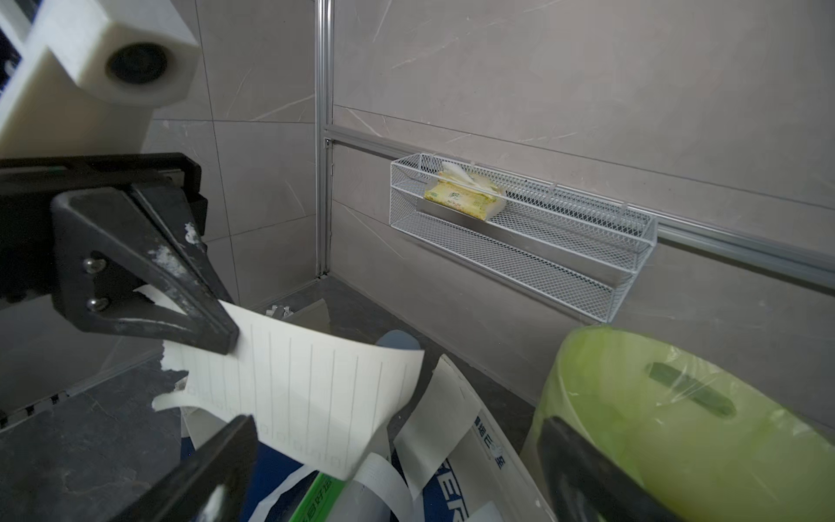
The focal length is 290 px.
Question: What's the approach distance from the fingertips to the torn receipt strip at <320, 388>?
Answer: 2.3 cm.

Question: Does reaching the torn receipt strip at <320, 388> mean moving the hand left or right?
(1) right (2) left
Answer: (2)

